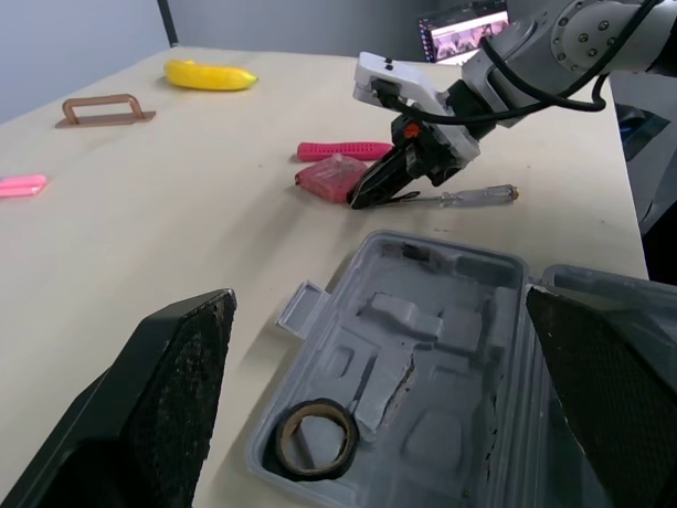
Q1. how far away is the ribbed pink handle seen at (347, 150) from the camera in this shot
Measure in centimetres.
A1. 46.0 centimetres

Q2. Any idea how far the black tape roll seen at (315, 436) is from point (612, 30)? Measure in centimetres.
A2. 28.7 centimetres

Q3. which of point (196, 426) and the black tape roll seen at (315, 436) does the camera see from farther away
A3. the black tape roll seen at (315, 436)

Q4. Ranking point (612, 30) and point (209, 351) by distance from the camera, which comes out farther?
A4. point (612, 30)

Q5. What's the distance to point (484, 389) from the camera position? Measure in centimetres.
A5. 23.6 centimetres

Q6. How far does the camera sit from point (553, 207)? Measure in centimetres.
A6. 37.6 centimetres

Q7. Measured from the camera, is point (94, 392) farther than point (592, 214)?
A7. no

Q8. How far apart are the ribbed pink handle seen at (347, 150) and point (592, 214) in real space, point to point? Measure in centimetres.
A8. 23.9 centimetres

